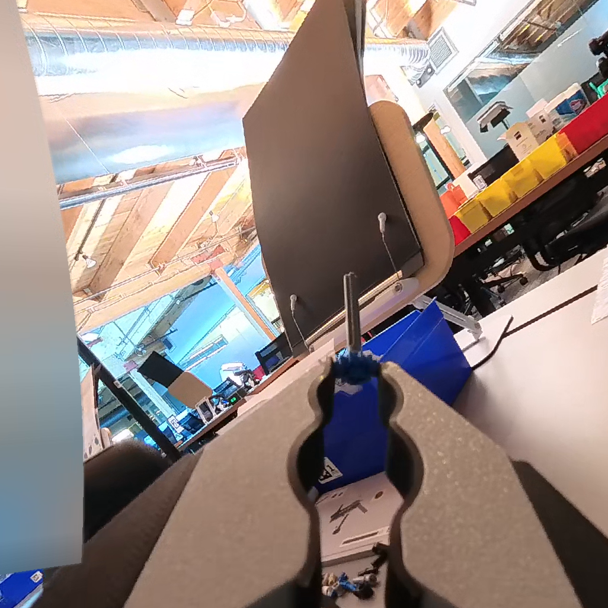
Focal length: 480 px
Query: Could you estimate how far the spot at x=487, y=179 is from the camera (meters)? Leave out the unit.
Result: 2.394
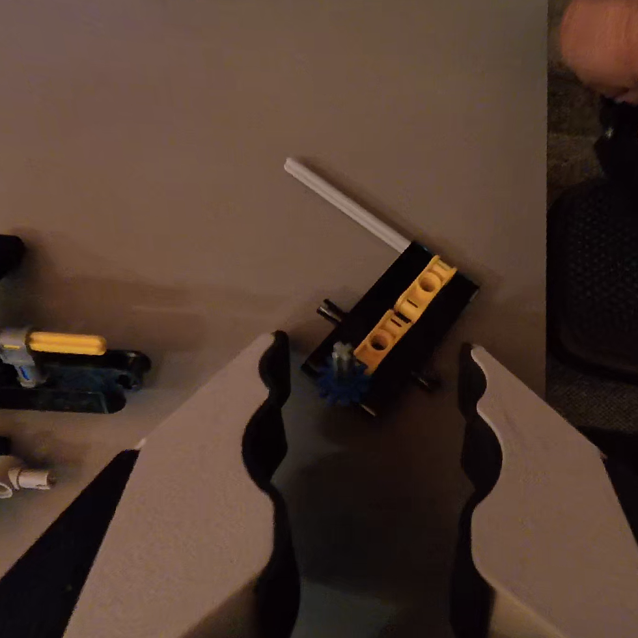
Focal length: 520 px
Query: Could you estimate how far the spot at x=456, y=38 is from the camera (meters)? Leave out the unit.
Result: 0.192
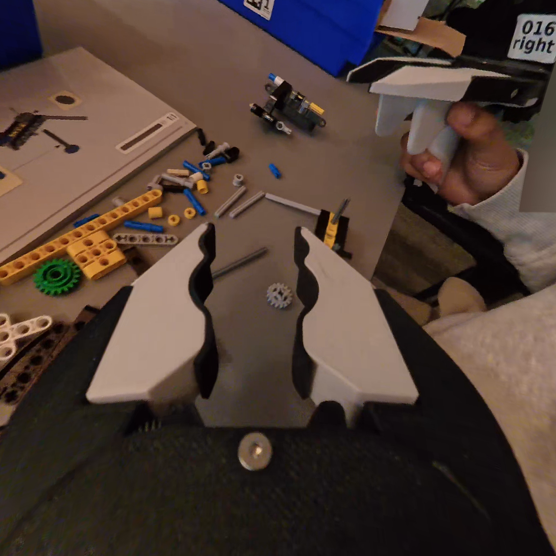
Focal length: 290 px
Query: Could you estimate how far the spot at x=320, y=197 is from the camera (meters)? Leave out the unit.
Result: 0.260
